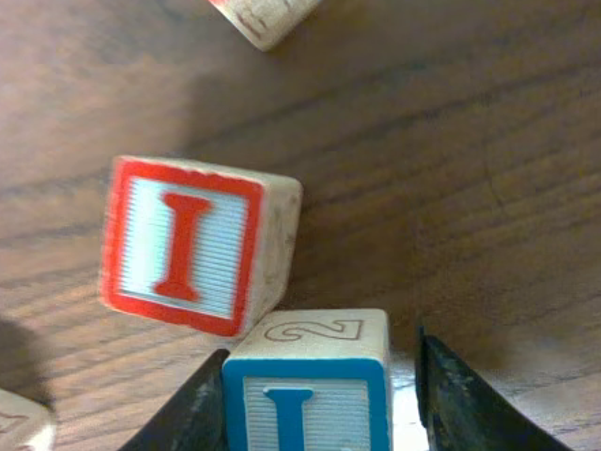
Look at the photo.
Operator: How far into the scene is the point at column 548, row 29, counting from the camera? Answer in a sentence.
Robot: As far as I can tell, the point at column 548, row 29 is 9.3 cm from the camera.
Operator: Seen from the camera, which is farther off, the point at column 289, row 438 or the point at column 124, row 318? Answer in a sentence.
Robot: Of the point at column 289, row 438 and the point at column 124, row 318, the more distant from the viewpoint is the point at column 124, row 318.
Operator: What distance separates the point at column 335, row 380 from the point at column 124, row 318? Answer in a sentence.
Robot: Taking depth into account, the point at column 335, row 380 and the point at column 124, row 318 are 6.9 cm apart.
Operator: Who's farther from the camera here, the point at column 42, row 428 or the point at column 335, row 380? Answer in a sentence.
Robot: As for the point at column 42, row 428 and the point at column 335, row 380, the farther away is the point at column 42, row 428.
Operator: Depth estimate for the point at column 458, row 230, please. Answer in a sentence.
Robot: As far as I can tell, the point at column 458, row 230 is 10.0 cm from the camera.
